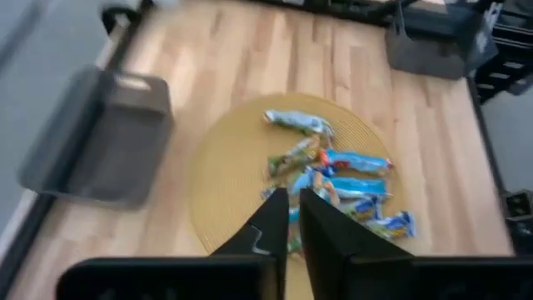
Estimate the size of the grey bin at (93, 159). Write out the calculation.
Actual span ≈ 19.9 cm
Edges: (87, 199), (110, 71)
Apparent span = √((110 - 87)² + (199 - 71)²) = 130 px
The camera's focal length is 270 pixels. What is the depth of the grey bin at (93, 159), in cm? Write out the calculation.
Distance = focal length · actual span / apparent span = 270 · 19.9 / 130 = 41.3 cm
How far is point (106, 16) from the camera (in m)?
0.526
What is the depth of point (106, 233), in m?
0.378
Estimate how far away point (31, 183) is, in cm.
31.9
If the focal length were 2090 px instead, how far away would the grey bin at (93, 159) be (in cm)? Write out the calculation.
Distance = focal length · actual span / apparent span = 2090 · 19.9 / 130 = 319.9 cm
